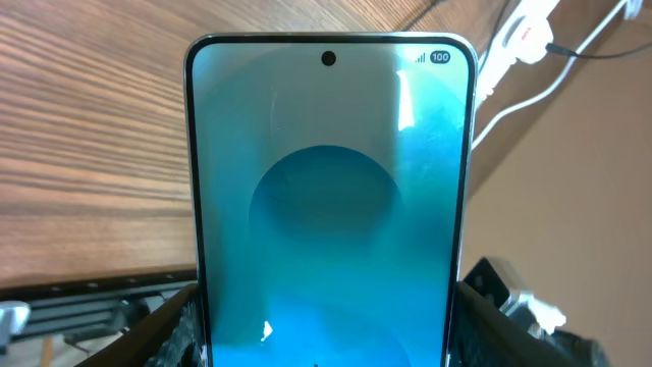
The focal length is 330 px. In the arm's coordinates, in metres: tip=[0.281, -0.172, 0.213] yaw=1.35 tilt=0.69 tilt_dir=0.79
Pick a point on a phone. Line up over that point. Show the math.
Phone: pixel (331, 113)
Spot straight below the gripper: (323, 301)
Gap right in the picture ~ 0.016 m
Gap up in the picture ~ 0.047 m
Picture right, in the arm's axes = (cos(yaw), sin(yaw)) = (cos(1.35), sin(1.35)) = (0.219, 0.976)
Picture up, in the arm's axes = (-sin(yaw), cos(yaw)) = (-0.976, 0.219)
Move = gap right * picture right + gap up * picture up = 0.016 * (0.219, 0.976) + 0.047 * (-0.976, 0.219) = (-0.042, 0.026) m
Goal = tip + move = (0.281, -0.172) + (-0.042, 0.026) = (0.239, -0.146) m
Distance to move = sqrt((-0.042)**2 + 0.026**2) = 0.049 m
Lined up to begin with (within 0.02 m)? 0.049 >= 0.02, so no
